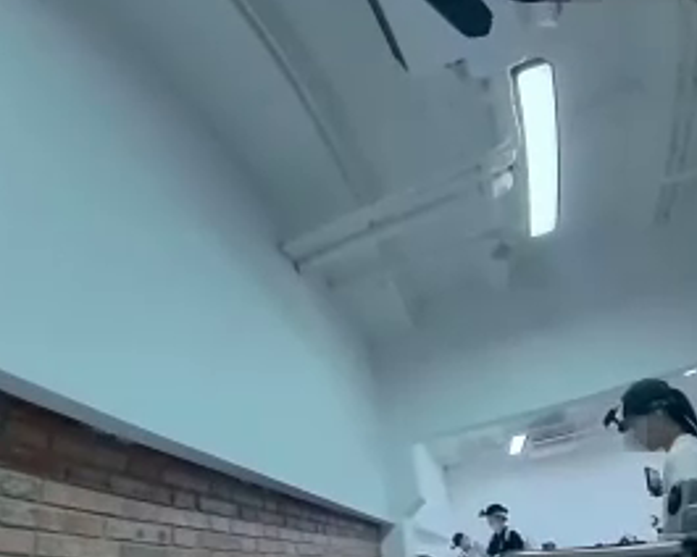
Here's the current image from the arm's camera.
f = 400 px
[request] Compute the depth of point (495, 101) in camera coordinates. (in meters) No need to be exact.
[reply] around 2.07 meters
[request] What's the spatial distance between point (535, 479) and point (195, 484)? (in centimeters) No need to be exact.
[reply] around 488 centimeters
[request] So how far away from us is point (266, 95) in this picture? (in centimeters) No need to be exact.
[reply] around 215 centimeters
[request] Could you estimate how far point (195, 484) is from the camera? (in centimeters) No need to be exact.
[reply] around 107 centimeters
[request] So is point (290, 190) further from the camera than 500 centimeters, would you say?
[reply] no
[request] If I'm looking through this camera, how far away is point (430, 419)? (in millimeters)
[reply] around 3599 millimeters
